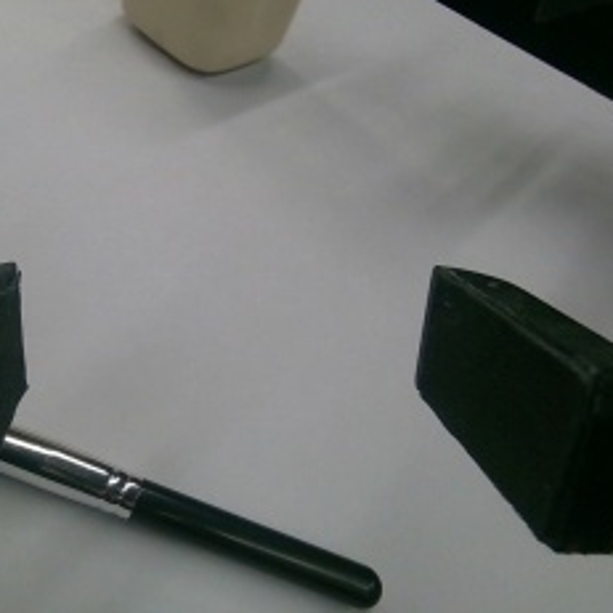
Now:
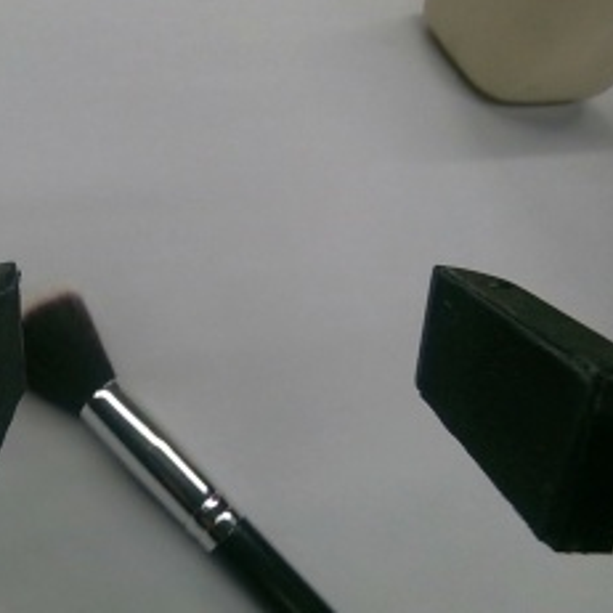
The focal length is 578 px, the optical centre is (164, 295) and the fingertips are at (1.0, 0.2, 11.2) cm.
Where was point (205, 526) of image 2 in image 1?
[115, 501]
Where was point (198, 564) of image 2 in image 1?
[122, 534]
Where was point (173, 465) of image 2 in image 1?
[64, 461]
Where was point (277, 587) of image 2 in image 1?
[214, 528]
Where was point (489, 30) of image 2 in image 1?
[181, 19]
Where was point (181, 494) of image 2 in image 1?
[80, 483]
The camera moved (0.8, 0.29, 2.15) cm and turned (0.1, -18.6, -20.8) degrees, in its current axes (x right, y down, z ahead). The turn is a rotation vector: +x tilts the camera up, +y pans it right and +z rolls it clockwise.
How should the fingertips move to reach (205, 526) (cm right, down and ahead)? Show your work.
Same point in image 1: (115, 501)
Lens distortion: small
With the camera's turn undone = (115, 501) rotated by (-0.1, 18.6, 20.8) degrees = (229, 506)
Shift in x = 229 - 205 = 24 px
Pixels from centre = 229 - 164 = 65 px
Depth = (focal length * move right - pixels from centre * move ahead) / shift = (578 * 0.8 - 65 * 2.15) / 24 = (462.4 - 139.75) / 24 = 322.65 / 24 = 13.4 cm
Right of the camera = (x - centre x) * depth / focal length = (205 - 164) * 13.4 / 578 = 1.0 cm
Down from the camera = (y - centre y) * depth / focal length = (526 - 295) * 13.4 / 578 = 5.4 cm
From the fingertips = (right, down, depth) - fingertips = (1.0, 5.4, 13.4) - (1.0, 0.2, 11.2) = (0.0, 5.2, 2.2) cm
Would the fingertips close on that exact spot? no
